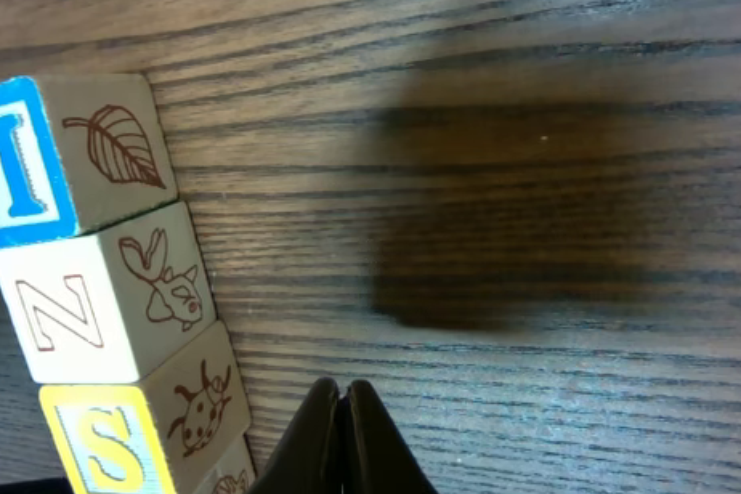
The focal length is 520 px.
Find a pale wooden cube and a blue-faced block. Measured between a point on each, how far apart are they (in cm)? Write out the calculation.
Pale wooden cube: pixel (108, 297), depth ≈ 9.8 cm
Blue-faced block: pixel (50, 138), depth ≈ 9.2 cm
Offset in the image plane ≈ 3.0 cm
Depth offset = 9.8 − 9.2 = 0.6 cm
Total distance = √(offset in the image plane² + depth offset²) = √(3.0² + 0.6²) = 3.1 cm
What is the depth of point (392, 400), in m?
0.117
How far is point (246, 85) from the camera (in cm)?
11.0
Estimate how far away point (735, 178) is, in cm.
8.5
